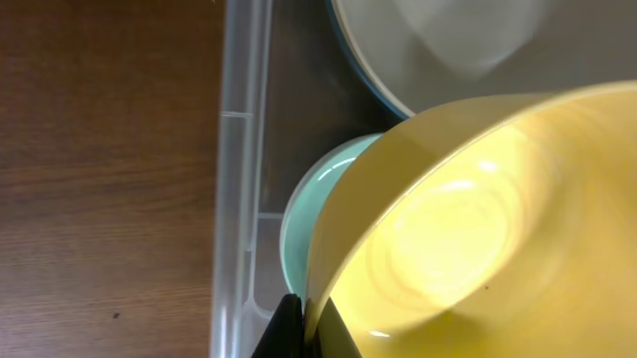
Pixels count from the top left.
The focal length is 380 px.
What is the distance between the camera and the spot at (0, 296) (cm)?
It's 22.9 cm away.
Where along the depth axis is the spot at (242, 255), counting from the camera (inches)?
Estimated at 10.0 in.
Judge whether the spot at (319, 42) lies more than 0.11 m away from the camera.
Yes
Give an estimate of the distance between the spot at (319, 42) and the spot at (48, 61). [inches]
Roughly 6.4 in.
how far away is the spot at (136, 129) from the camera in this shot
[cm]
Roughly 23.1 cm from the viewpoint.
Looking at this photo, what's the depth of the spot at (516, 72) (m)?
0.238 m, roughly.
